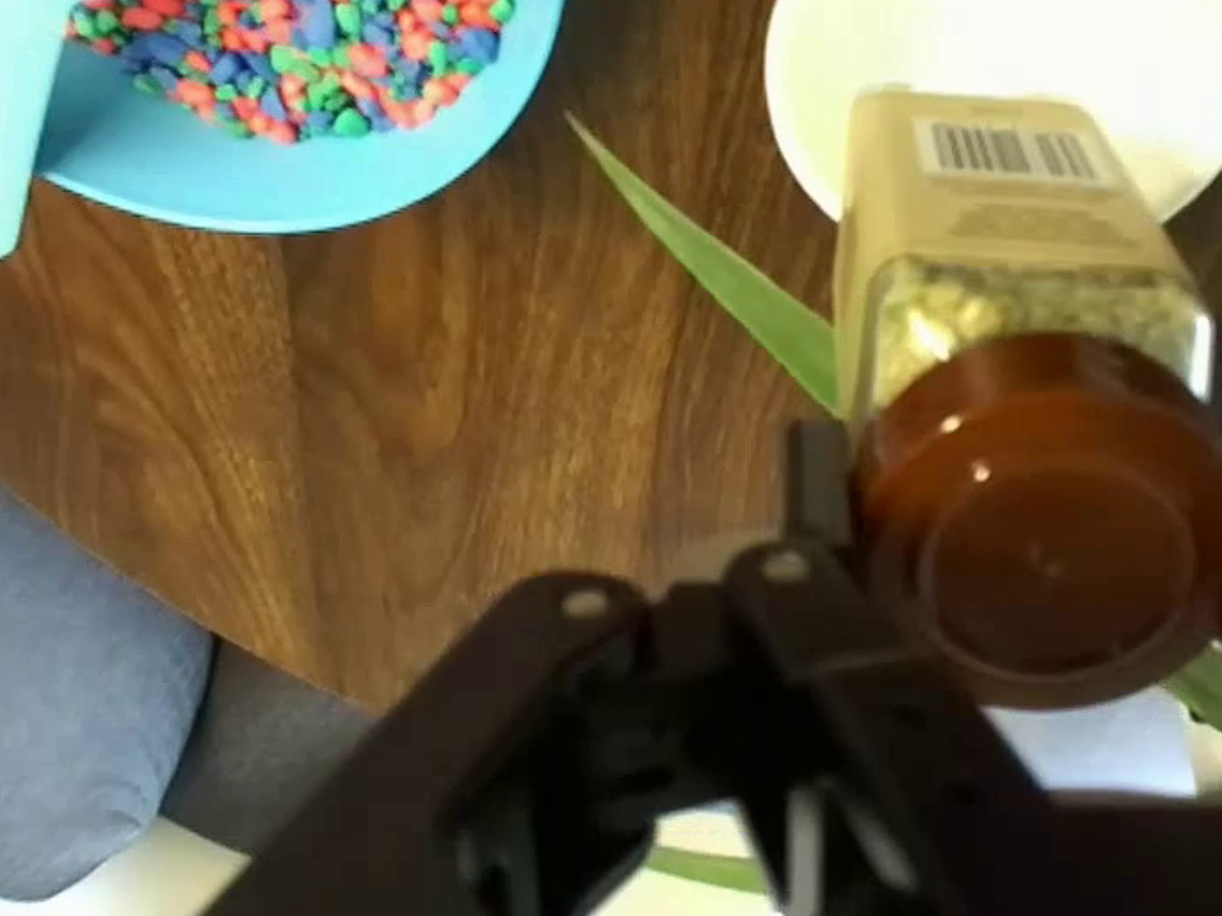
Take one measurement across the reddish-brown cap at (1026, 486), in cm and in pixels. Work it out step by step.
Actual size ≈ 4.3 cm
Endpoints: (928, 371), (1179, 664)
Size in the image = sqrt((1179 - 928)^2 + (664 - 371)^2) = 386 px
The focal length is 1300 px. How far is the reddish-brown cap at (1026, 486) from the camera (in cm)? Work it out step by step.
Depth = focal length * actual size / size in the image = 1300 * 4.3 / 386 = 14.5 cm
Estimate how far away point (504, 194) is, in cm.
39.7
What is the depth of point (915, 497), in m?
0.138
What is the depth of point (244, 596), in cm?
53.6
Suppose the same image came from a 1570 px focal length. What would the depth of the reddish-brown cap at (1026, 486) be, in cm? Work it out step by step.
Depth = focal length * actual size / size in the image = 1570 * 4.3 / 386 = 17.5 cm
